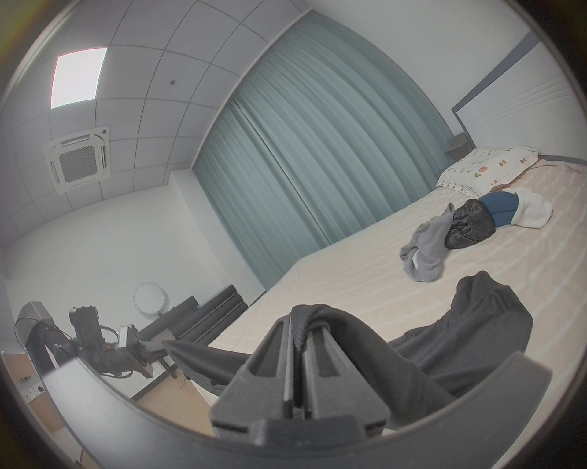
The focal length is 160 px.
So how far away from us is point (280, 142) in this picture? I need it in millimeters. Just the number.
1712

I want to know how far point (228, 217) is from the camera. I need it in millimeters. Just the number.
2628

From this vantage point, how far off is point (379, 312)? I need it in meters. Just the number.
0.394

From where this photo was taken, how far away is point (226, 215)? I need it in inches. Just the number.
104.2

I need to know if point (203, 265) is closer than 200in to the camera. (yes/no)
Yes.

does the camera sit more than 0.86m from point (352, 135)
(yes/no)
Yes.

